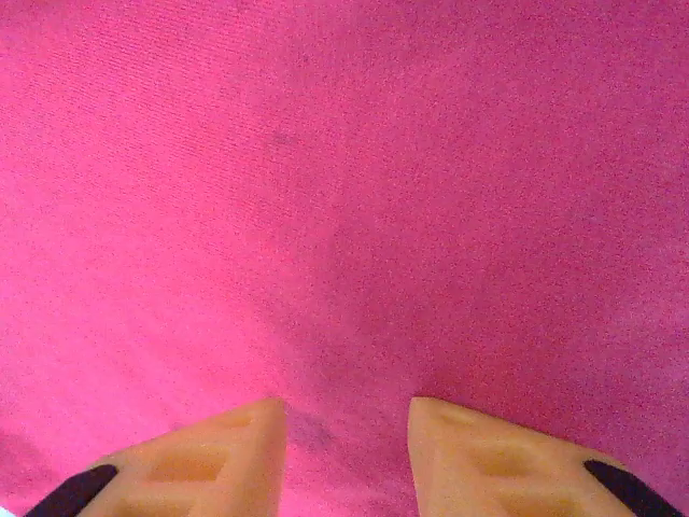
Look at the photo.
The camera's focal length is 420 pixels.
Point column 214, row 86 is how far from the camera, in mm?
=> About 74 millimeters.
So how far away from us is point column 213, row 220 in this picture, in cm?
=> About 8.7 centimeters.
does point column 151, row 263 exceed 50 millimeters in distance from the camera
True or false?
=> True.
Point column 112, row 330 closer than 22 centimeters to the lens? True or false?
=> True.
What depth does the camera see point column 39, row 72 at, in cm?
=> About 8.9 centimeters.
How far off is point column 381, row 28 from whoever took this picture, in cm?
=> About 6.1 centimeters.
